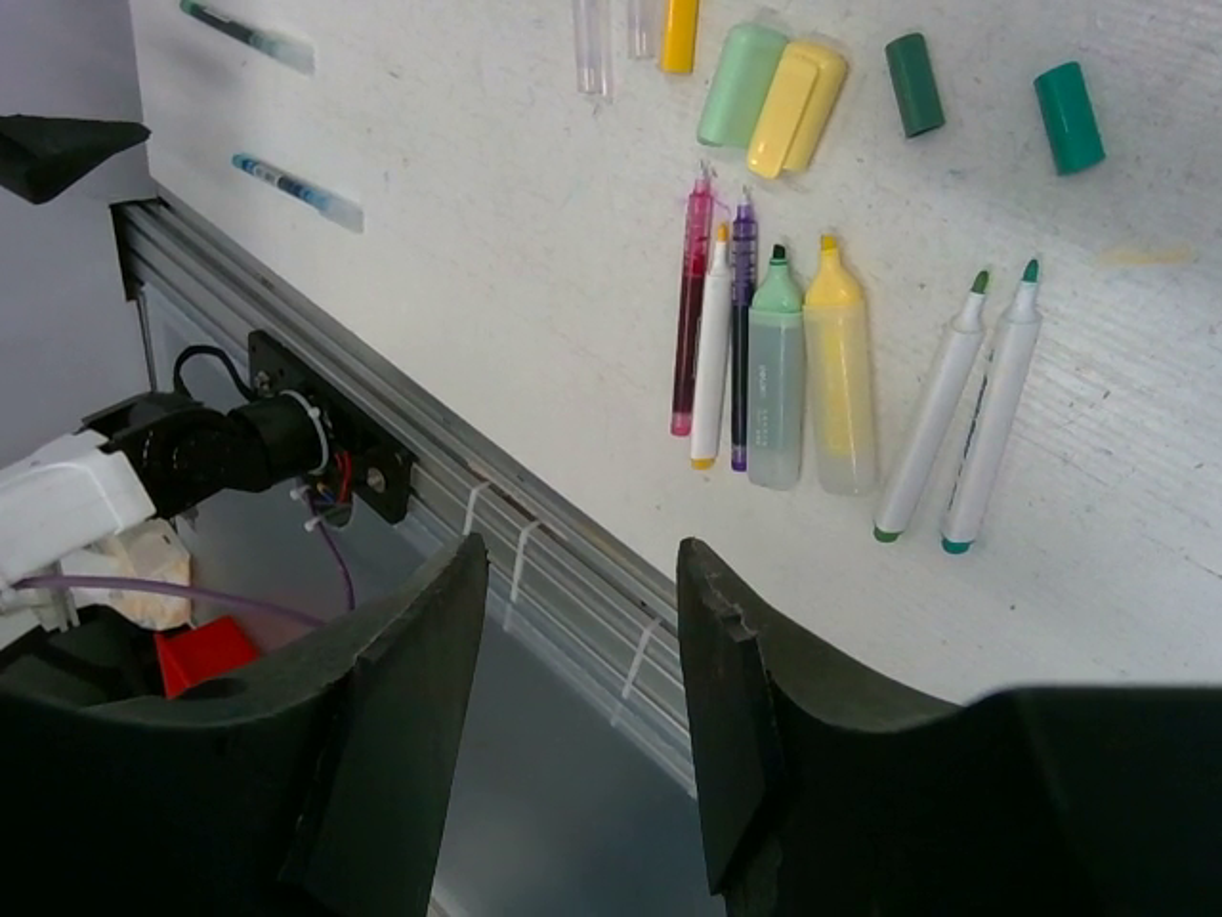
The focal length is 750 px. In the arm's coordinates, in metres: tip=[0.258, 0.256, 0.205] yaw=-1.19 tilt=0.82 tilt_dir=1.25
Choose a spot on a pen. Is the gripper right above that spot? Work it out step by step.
Pen: pixel (965, 329)
Spot straight below the gripper: (911, 364)
Gap right in the image ≈ 0.019 m
Gap up in the image ≈ 0.017 m
Image right, in the arm's axes = (cos(yaw), sin(yaw)) = (cos(-1.19), sin(-1.19)) = (0.372, -0.928)
Image up, in the arm's axes = (-sin(yaw), cos(yaw)) = (0.928, 0.372)
Move = gap right * image right + gap up * image up = 0.019 * (0.372, -0.928) + 0.017 * (0.928, 0.372) = (0.023, -0.011) m
Target = tip + move = (0.258, 0.256) + (0.023, -0.011) = (0.281, 0.245) m
Length of the move = sqrt(0.023^2 + (-0.011)^2) = 0.025 m
Lined up (within 0.02 m)? 0.025 >= 0.02, so no
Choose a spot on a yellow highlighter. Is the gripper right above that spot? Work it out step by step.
Yellow highlighter: pixel (833, 314)
Spot straight below the gripper: (911, 364)
Gap right in the image ≈ -0.027 m
Gap up in the image ≈ 0.017 m
Image right, in the arm's axes = (cos(yaw), sin(yaw)) = (cos(-1.19), sin(-1.19)) = (0.372, -0.928)
Image up, in the arm's axes = (-sin(yaw), cos(yaw)) = (0.928, 0.372)
Move = gap right * image right + gap up * image up = -0.027 * (0.372, -0.928) + 0.017 * (0.928, 0.372) = (0.006, 0.031) m
Target = tip + move = (0.258, 0.256) + (0.006, 0.031) = (0.264, 0.287) m
Length of the move = sqrt(0.006^2 + 0.031^2) = 0.032 m
Lined up (within 0.02 m)? 0.032 >= 0.02, so no
